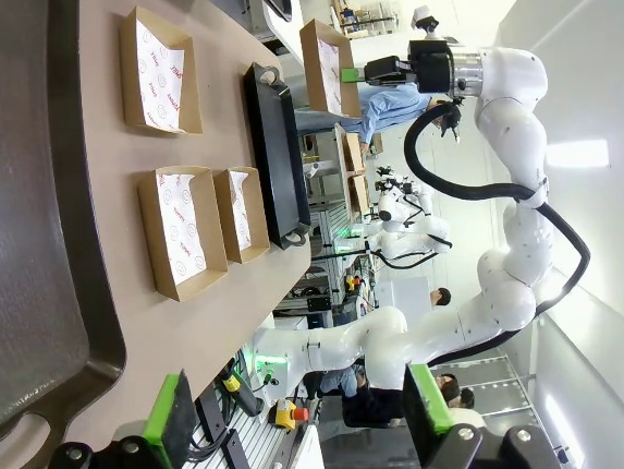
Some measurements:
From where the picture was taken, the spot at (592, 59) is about 210.5 cm away.
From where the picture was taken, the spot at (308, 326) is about 270.7 cm away.
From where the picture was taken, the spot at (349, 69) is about 61.4 cm away.
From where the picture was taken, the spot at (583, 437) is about 242.2 cm away.
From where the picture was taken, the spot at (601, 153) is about 225.0 cm away.
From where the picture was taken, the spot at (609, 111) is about 206.5 cm away.
